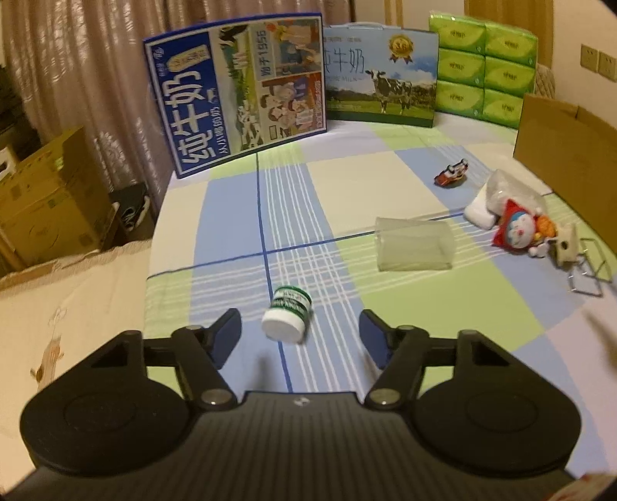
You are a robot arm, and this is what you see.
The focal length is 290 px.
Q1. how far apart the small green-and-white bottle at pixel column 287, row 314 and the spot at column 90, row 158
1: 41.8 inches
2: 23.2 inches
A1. 1

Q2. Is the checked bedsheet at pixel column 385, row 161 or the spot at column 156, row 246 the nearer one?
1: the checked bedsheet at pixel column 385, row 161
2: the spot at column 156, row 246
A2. 2

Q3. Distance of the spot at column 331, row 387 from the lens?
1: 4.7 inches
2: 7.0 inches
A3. 2

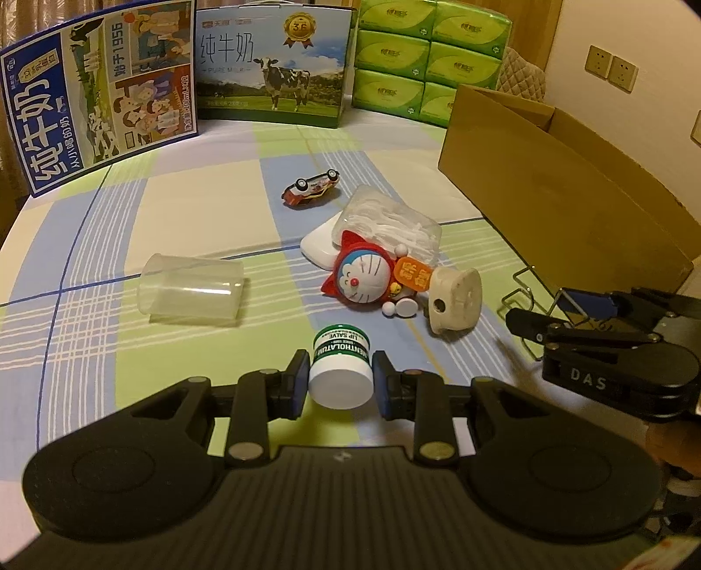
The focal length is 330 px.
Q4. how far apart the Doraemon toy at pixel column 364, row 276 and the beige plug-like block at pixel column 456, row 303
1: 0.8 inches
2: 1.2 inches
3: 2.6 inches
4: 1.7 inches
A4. 3

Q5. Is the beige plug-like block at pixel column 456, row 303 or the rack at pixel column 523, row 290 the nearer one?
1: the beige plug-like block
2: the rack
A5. 1

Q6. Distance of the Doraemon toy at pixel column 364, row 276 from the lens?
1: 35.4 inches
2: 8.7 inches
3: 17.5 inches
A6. 2

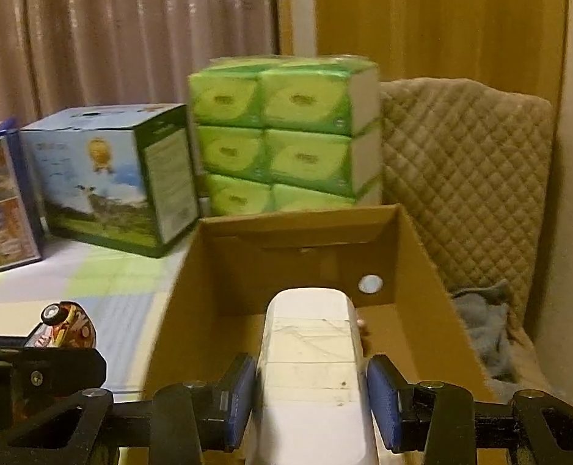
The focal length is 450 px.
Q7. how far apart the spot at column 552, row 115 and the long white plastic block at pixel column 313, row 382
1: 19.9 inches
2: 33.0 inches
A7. 2

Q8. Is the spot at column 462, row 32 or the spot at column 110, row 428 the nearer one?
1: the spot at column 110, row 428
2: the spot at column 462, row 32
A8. 1

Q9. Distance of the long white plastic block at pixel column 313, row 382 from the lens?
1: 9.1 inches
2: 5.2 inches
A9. 2

